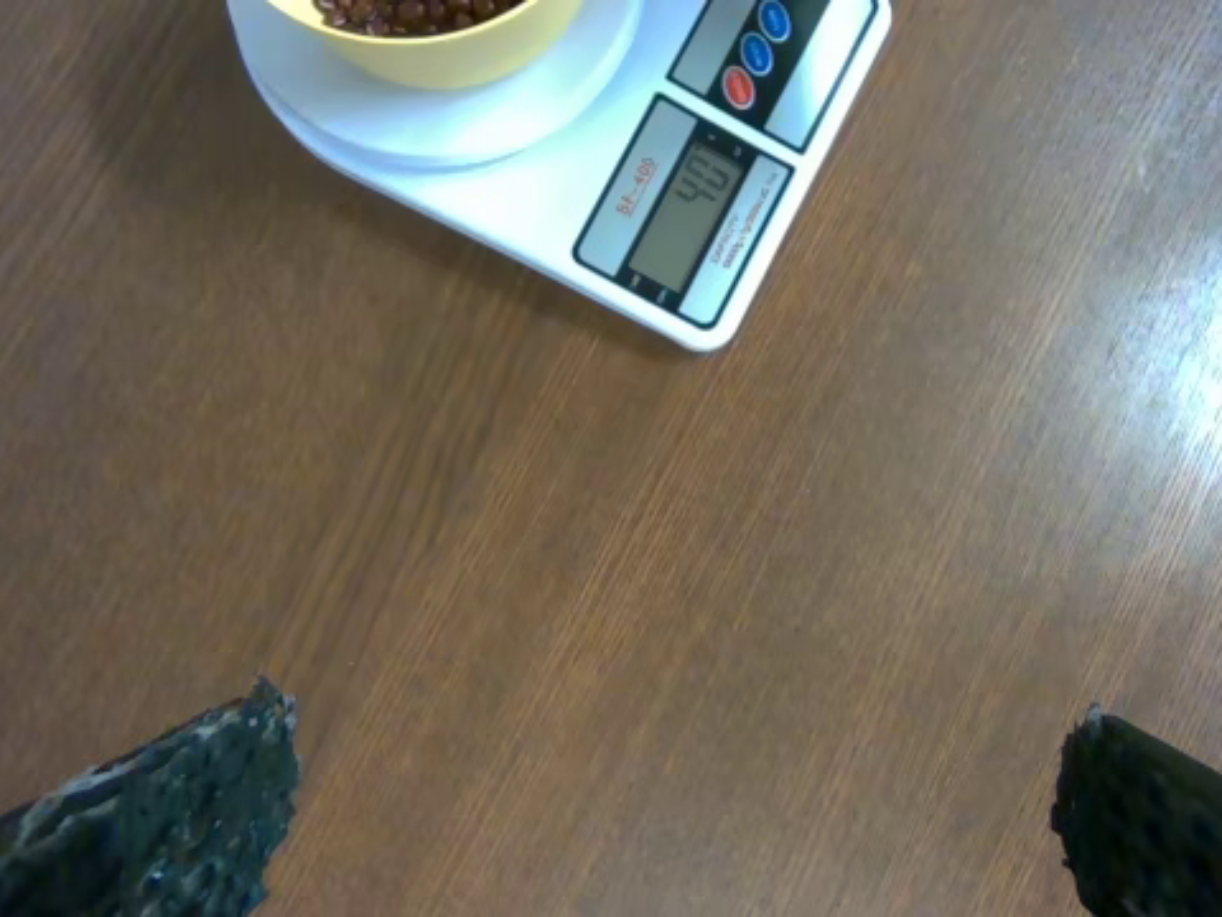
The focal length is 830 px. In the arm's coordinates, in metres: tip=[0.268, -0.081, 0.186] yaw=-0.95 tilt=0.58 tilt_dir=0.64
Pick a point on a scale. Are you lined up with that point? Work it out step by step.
Scale: at (619, 164)
Going straight down, the gripper lands at: (695, 623)
Gap right in the image ≈ -0.028 m
Gap up in the image ≈ 0.159 m
Image right, in the arm's axes = (cos(yaw), sin(yaw)) = (cos(-0.95), sin(-0.95)) = (0.582, -0.813)
Image up, in the arm's axes = (-sin(yaw), cos(yaw)) = (0.813, 0.582)
Move = gap right · image right + gap up · image up = -0.028 · (0.582, -0.813) + 0.159 · (0.813, 0.582) = (0.113, 0.115) m
Target = tip + move = (0.268, -0.081) + (0.113, 0.115) = (0.381, 0.034) m
Length of the move = √(0.113² + 0.115²) = 0.161 m
Lined up (within 0.02 m)? 0.161 ≥ 0.02, so no
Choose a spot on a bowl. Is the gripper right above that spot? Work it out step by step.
Bowl: at (462, 59)
Going straight down, the gripper lands at: (695, 623)
Gap right in the image ≈ -0.069 m
Gap up in the image ≈ 0.168 m
Image right, in the arm's axes = (cos(yaw), sin(yaw)) = (cos(-0.95), sin(-0.95)) = (0.582, -0.813)
Image up, in the arm's axes = (-sin(yaw), cos(yaw)) = (0.813, 0.582)
Move = gap right · image right + gap up · image up = -0.069 · (0.582, -0.813) + 0.168 · (0.813, 0.582) = (0.096, 0.154) m
Target = tip + move = (0.268, -0.081) + (0.096, 0.154) = (0.364, 0.073) m
Length of the move = √(0.096² + 0.154²) = 0.181 m
Lined up (within 0.02 m)? 0.181 ≥ 0.02, so no
